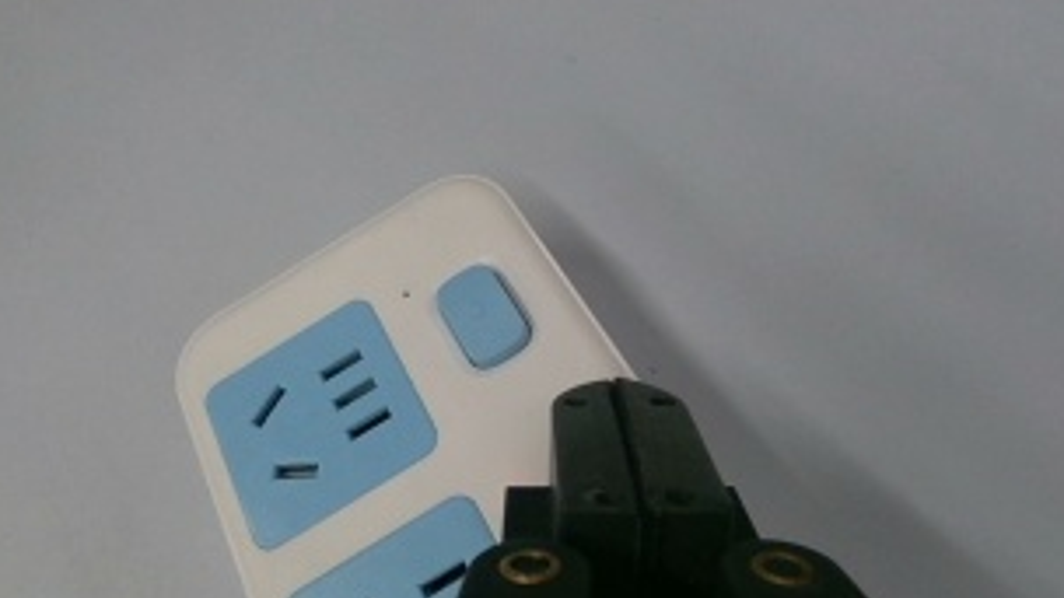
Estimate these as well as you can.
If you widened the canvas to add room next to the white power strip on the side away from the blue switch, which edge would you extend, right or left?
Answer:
Left
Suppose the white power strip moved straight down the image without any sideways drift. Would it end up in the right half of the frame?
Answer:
No
